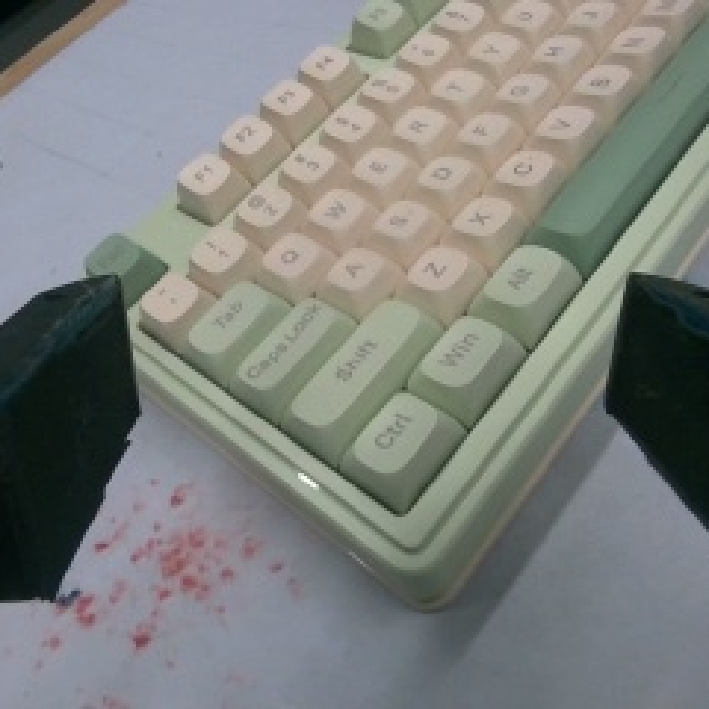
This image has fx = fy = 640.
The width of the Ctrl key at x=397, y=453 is 0.017 m.
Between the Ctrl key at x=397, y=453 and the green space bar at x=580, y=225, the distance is 0.070 m.
